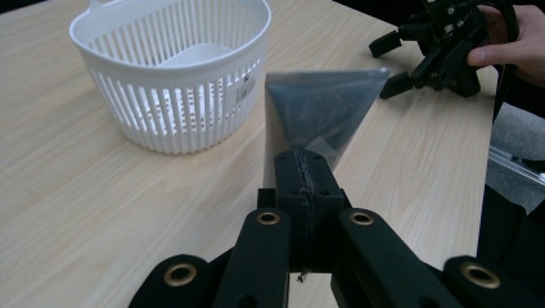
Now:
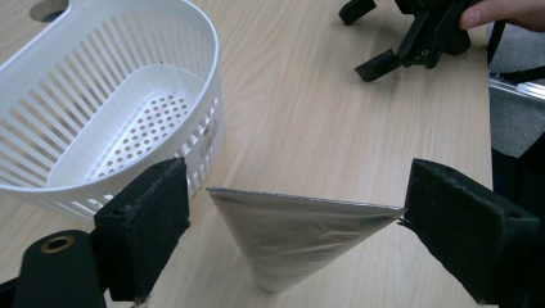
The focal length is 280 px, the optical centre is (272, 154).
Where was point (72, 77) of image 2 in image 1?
[155, 28]
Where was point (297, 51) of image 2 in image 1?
[328, 66]
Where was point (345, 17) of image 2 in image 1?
[373, 49]
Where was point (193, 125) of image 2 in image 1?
[239, 63]
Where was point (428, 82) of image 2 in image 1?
[437, 111]
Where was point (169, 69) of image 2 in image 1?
[223, 50]
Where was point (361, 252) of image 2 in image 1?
hidden
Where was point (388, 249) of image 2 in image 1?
hidden
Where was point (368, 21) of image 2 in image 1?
[393, 58]
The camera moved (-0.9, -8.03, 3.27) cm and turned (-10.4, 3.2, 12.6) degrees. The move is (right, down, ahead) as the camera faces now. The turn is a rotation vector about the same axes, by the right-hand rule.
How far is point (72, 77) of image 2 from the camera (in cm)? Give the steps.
Same point in image 1: (155, 28)
Lens distortion: small
Corrected for the turn = (155, 28) rotated by (10.4, -3.2, -12.6) degrees = (89, -8)
Disparity in y = -8 - 77 = -85 px
Pixels from centre = -8 - 154 = -162 px
Depth = (focal length × move down - pixels from centre × move ahead) / disparity = (280 × (-8.03) - (-162) × 3.27) / (-85) = (-2248.4 - (-529.74)) / (-85) = -1718.66 / (-85) = 20.2 cm
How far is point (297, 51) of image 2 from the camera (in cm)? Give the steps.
Same point in image 1: (328, 66)
Lens distortion: small
Corrected for the turn = (328, 66) rotated by (10.4, -3.2, -12.6) degrees = (288, -2)
Disparity in y = -2 - 51 = -53 px
Pixels from centre = -2 - 154 = -156 px
Depth = (focal length × move down - pixels from centre × move ahead) / disparity = (280 × (-8.03) - (-156) × 3.27) / (-53) = (-2248.4 - (-510.12)) / (-53) = -1738.28 / (-53) = 32.8 cm
